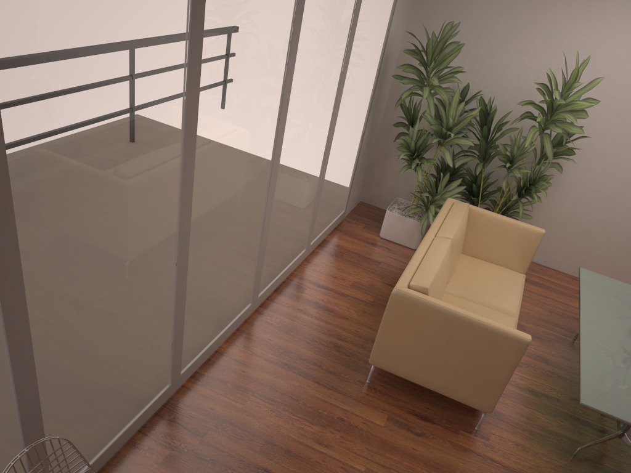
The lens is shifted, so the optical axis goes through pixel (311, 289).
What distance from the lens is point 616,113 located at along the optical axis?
16.2 feet

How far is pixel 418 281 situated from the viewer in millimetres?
3434

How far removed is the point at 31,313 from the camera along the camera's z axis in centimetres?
195

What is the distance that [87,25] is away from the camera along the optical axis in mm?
1705

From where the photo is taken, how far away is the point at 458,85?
5.30m

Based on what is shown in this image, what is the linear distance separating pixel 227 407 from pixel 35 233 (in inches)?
72.9

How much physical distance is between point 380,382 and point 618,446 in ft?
5.51

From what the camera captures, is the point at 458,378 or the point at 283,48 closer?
the point at 283,48

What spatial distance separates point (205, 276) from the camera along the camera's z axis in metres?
3.18

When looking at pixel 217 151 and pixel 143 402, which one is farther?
pixel 143 402

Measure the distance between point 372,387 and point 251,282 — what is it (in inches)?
44.7

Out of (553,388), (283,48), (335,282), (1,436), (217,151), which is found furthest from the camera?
(335,282)

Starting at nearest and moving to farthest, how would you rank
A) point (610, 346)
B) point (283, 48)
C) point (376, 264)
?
point (283, 48) < point (610, 346) < point (376, 264)

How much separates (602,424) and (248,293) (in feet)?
8.89

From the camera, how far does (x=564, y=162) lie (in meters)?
5.28

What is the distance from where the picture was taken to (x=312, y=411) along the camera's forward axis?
3.48m

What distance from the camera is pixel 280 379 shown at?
12.0 ft

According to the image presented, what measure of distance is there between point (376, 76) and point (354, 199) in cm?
142

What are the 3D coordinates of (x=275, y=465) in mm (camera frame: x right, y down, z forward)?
(-208, 1005, 3092)

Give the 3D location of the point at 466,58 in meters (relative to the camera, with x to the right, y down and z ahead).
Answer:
(1.49, -2.21, 5.20)

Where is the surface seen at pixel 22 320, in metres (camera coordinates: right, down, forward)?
(-1.02, 0.11, 1.91)

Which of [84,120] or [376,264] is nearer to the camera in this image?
[84,120]

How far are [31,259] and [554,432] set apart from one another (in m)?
3.41
